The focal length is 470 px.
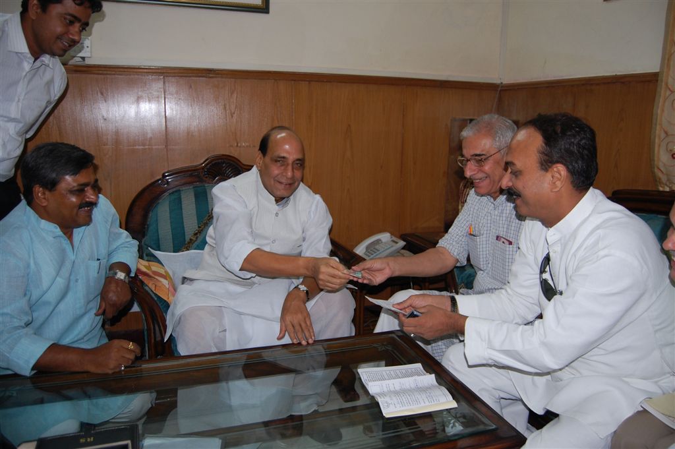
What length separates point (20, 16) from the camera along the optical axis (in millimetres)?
2307

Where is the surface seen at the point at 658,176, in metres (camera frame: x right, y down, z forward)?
(1.85, -0.28, 2.74)

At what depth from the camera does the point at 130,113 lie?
3141mm

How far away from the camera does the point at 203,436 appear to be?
1.46 meters

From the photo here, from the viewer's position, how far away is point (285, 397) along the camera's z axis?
1.67 m

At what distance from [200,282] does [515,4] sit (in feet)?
10.7

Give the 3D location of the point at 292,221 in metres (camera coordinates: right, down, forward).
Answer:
(-0.26, -0.02, 2.73)

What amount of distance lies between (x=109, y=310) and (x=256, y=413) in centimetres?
99

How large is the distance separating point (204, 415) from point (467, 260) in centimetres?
198

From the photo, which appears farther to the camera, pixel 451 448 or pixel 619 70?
pixel 619 70

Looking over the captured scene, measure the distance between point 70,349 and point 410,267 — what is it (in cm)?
163

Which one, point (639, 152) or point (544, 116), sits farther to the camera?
point (639, 152)

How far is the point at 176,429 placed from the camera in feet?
4.89

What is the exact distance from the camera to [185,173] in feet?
10.00

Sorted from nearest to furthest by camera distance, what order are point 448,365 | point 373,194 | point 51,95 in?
point 448,365 → point 51,95 → point 373,194

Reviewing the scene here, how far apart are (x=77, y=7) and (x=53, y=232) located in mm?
1142

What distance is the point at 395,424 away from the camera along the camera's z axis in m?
1.50

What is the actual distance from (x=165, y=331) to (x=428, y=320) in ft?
4.05

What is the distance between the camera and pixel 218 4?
10.4 feet

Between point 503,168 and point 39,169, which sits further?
point 503,168

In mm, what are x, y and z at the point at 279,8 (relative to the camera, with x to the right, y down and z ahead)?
(-409, -1512, 3330)

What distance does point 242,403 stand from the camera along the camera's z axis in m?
1.64

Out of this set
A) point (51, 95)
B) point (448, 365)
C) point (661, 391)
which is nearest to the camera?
point (661, 391)
